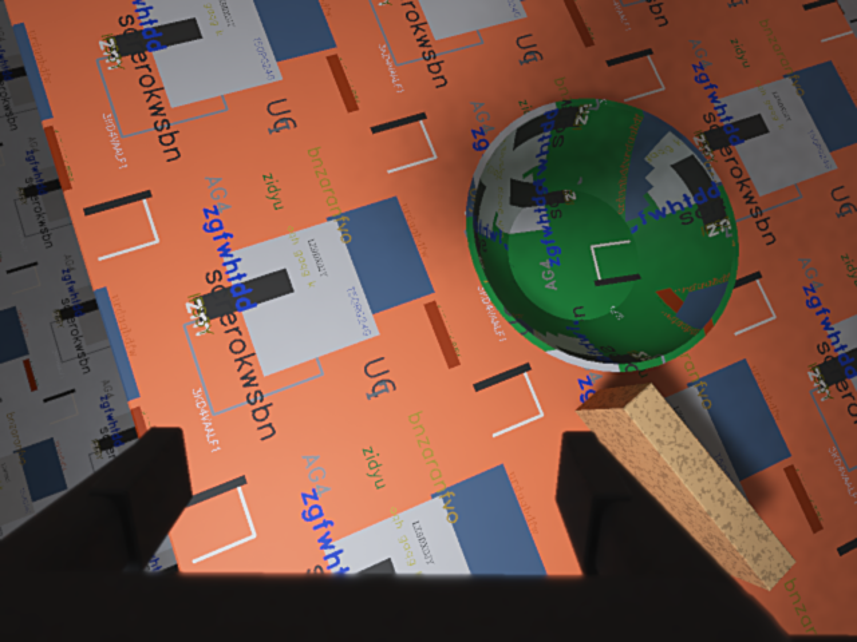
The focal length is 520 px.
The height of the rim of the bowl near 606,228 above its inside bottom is 6 cm.
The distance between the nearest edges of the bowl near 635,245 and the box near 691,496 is 1 cm.
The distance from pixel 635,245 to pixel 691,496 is 20 cm.
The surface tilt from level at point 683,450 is 0°.
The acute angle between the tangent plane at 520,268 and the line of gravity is 89°.
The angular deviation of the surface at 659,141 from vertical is 25°.
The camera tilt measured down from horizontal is 77°.
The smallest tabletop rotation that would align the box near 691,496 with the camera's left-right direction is 52°.
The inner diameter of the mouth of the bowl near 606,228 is 19 cm.
